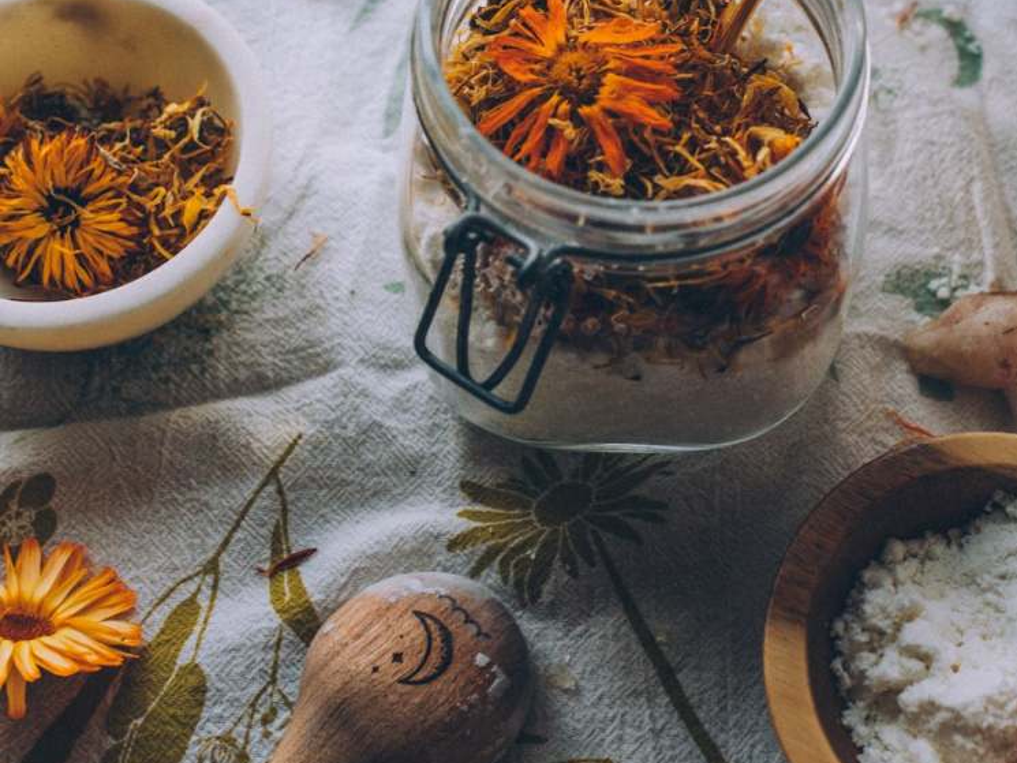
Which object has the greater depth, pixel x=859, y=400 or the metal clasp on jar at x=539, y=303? pixel x=859, y=400
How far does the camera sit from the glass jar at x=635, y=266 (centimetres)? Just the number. 40.3
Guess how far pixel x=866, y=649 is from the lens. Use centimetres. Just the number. 43.0
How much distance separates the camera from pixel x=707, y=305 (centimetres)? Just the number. 41.9
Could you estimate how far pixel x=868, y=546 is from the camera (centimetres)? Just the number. 44.2
